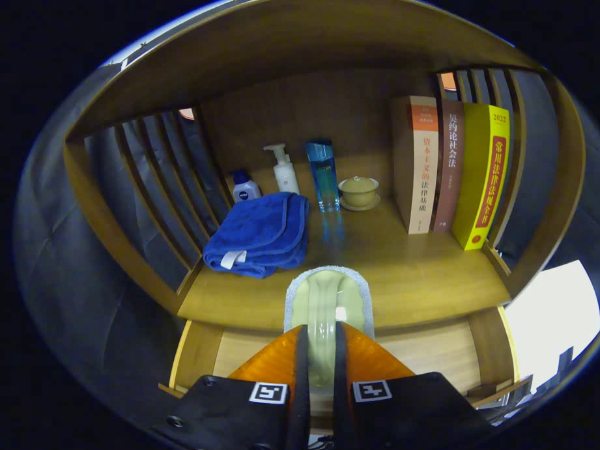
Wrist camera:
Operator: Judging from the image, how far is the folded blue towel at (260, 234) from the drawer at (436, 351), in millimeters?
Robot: roughly 395 millimeters
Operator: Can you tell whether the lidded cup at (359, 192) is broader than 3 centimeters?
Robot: yes
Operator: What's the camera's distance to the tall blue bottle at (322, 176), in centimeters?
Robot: roughly 42.2 centimeters
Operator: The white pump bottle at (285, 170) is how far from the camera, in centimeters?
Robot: roughly 44.3 centimeters
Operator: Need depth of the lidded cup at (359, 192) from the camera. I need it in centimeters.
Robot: roughly 41.2 centimeters
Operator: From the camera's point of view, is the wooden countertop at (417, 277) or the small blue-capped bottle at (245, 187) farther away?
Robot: the small blue-capped bottle
